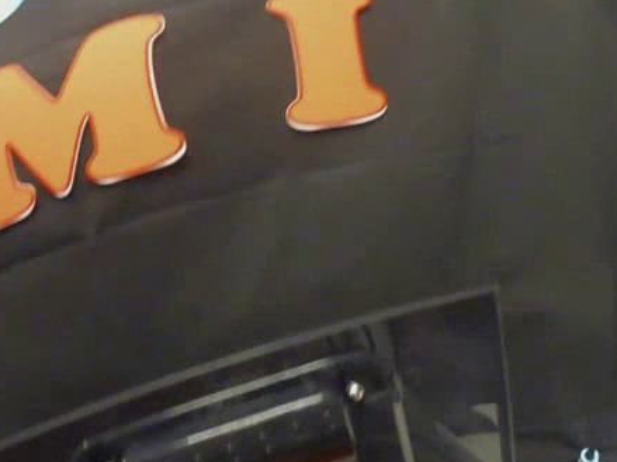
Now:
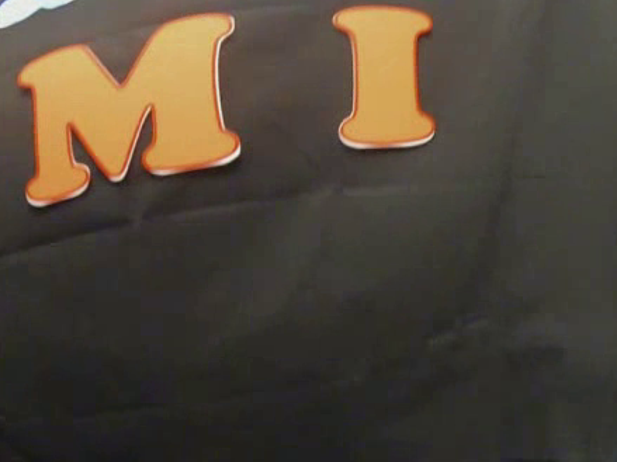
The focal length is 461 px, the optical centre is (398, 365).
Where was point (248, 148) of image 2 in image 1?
[193, 144]
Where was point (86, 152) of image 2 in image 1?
[28, 171]
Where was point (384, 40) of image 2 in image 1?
[322, 19]
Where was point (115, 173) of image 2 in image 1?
[61, 188]
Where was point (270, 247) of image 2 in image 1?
[231, 243]
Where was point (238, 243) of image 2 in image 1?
[197, 243]
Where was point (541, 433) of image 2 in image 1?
[541, 404]
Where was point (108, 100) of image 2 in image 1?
[44, 115]
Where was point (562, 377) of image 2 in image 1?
[554, 343]
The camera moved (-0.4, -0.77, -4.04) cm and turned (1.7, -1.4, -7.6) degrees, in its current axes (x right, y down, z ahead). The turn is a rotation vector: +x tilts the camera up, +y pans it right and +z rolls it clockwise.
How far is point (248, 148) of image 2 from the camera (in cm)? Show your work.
Match in image 1: (193, 144)
Lens distortion: too large to triangulate
Estimated depth: about 64.3 cm
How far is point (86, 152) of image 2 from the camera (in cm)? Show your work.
Match in image 1: (28, 171)
Lens distortion: too large to triangulate
Estimated depth: about 54.9 cm
